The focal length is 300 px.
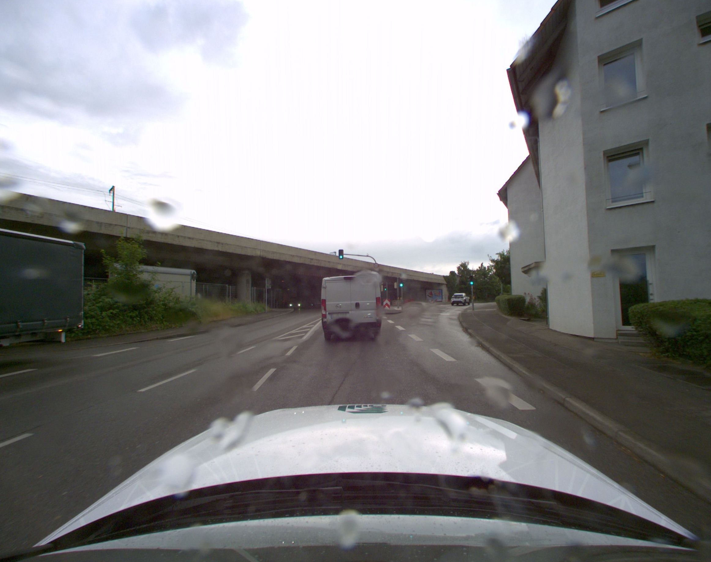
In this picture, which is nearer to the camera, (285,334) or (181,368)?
(181,368)

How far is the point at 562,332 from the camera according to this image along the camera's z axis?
948 centimetres

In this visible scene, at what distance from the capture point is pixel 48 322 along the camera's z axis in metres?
7.82

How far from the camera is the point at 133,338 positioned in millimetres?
11749

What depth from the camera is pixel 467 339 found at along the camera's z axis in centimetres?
983

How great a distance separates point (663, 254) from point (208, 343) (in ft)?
44.4

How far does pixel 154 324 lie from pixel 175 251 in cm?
1585

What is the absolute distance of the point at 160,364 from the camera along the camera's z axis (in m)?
7.08

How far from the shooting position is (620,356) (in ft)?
19.7

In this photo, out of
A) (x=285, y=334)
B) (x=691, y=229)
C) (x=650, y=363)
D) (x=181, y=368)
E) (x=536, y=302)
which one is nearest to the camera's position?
(x=650, y=363)

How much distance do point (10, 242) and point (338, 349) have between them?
825 centimetres

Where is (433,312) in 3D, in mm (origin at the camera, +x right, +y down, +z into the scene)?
(6243, 2507, 23579)

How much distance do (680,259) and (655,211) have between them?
131 centimetres

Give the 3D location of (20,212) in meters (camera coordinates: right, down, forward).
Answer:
(-20.62, -4.14, 18.61)

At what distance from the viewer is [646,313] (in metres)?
5.98

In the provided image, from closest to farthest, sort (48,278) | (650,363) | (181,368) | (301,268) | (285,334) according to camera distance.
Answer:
(650,363), (181,368), (48,278), (285,334), (301,268)

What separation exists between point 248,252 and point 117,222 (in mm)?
10615

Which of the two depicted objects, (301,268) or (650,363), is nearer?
(650,363)

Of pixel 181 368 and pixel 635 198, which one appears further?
pixel 635 198

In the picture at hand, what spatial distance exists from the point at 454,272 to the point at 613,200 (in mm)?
63640

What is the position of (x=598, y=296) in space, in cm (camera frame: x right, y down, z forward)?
(668, 43, 810)

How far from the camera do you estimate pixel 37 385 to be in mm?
5536

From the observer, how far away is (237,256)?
102 ft
